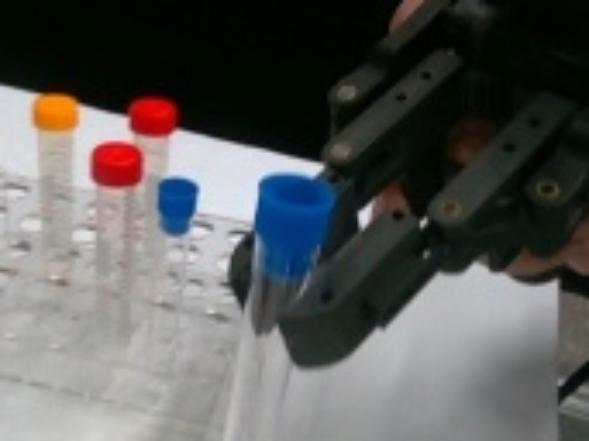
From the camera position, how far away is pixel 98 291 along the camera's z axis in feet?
1.044

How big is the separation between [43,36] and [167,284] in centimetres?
115.0

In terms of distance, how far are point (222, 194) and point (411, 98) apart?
33.9cm

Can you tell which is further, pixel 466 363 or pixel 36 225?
pixel 466 363

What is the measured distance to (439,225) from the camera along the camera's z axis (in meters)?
0.178

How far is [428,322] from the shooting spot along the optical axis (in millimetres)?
445

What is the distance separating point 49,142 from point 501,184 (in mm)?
232

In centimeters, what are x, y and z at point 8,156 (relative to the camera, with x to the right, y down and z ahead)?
(-21.5, -4.8, 54.7)

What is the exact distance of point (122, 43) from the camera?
1259mm

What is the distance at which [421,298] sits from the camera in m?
0.466

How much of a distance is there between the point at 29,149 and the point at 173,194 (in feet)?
1.023

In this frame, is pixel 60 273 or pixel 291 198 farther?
pixel 60 273

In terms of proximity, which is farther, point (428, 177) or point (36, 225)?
point (36, 225)

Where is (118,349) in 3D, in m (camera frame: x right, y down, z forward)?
(-0.080, 0.059, 0.332)

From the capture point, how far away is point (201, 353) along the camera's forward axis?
32.4 centimetres

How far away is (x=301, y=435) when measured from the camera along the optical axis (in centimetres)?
34.9

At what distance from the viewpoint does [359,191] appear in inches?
8.21

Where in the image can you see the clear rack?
(67, 349)
